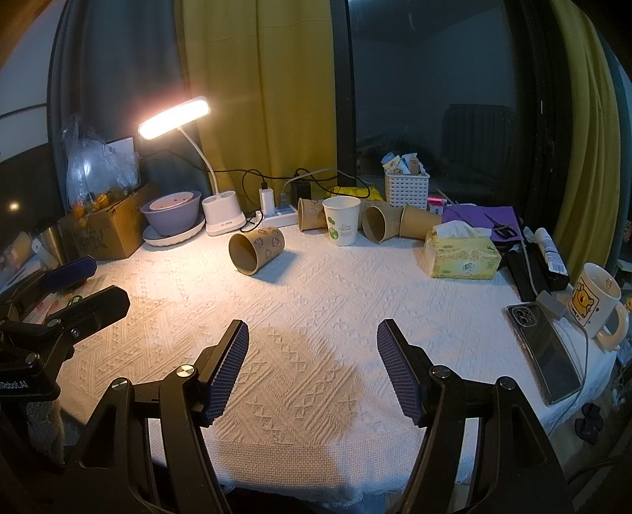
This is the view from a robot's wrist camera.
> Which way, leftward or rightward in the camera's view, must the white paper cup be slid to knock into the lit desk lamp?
leftward
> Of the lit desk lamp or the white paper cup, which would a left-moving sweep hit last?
the lit desk lamp
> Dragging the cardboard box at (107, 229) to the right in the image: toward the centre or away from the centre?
toward the centre
